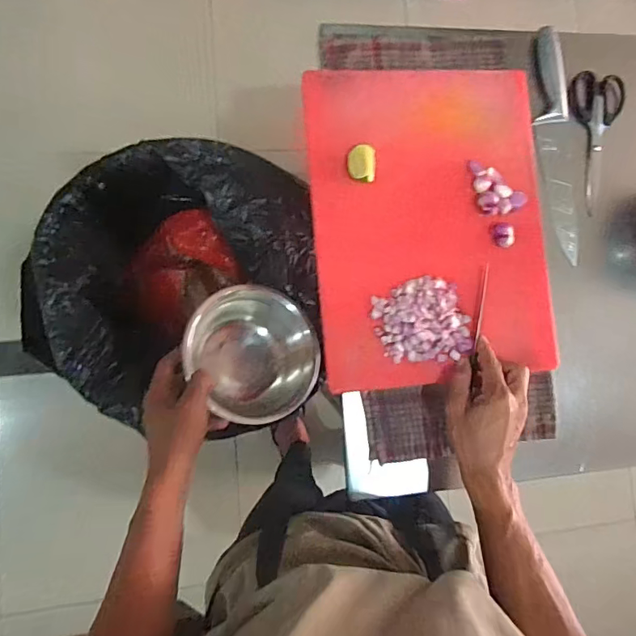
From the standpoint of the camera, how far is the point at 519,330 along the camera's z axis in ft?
1.910

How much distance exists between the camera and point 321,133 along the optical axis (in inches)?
22.33

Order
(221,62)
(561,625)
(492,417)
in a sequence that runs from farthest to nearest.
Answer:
(221,62) > (492,417) > (561,625)

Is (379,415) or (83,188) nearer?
(379,415)

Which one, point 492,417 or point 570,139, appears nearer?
point 492,417

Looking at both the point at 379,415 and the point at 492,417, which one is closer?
the point at 492,417

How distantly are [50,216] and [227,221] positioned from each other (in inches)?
11.11

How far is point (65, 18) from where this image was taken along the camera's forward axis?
1465 mm

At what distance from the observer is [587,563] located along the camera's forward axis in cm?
167.3

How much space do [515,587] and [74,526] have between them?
1.512 m

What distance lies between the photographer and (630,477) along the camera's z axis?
1.481 m

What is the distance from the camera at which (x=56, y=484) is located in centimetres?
156.7

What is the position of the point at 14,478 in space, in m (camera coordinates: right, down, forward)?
(-0.838, 0.443, 1.494)

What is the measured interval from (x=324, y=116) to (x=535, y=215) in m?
0.286

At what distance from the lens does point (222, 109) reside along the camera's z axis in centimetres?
146.9

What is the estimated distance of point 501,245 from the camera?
580mm

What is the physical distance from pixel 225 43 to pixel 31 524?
150.8 centimetres

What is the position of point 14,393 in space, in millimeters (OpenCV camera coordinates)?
(-823, 200, 1454)

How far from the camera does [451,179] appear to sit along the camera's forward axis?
1.941 ft

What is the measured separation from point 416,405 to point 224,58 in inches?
50.63

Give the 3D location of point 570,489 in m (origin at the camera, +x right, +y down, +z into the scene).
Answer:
(0.899, 0.598, 1.687)

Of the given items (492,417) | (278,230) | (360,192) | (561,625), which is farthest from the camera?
(278,230)

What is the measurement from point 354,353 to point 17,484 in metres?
1.340
